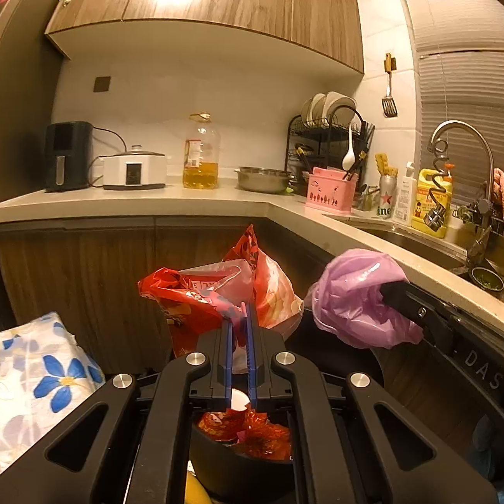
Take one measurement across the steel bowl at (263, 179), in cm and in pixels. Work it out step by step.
Actual size ≈ 23.7 cm
Edges: (237, 178), (287, 183)
Apparent size = √((287 - 237)² + (183 - 178)²) = 50 px
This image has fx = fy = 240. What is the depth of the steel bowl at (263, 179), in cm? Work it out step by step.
Distance from the camera = focal length × actual size / apparent size = 240 × 23.7 / 50 = 113.8 cm
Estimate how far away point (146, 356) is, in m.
0.81
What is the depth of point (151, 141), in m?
1.04
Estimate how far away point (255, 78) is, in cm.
106.3
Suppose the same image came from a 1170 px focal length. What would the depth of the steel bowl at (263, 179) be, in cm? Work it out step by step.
Distance from the camera = focal length × actual size / apparent size = 1170 × 23.7 / 50 = 554.6 cm
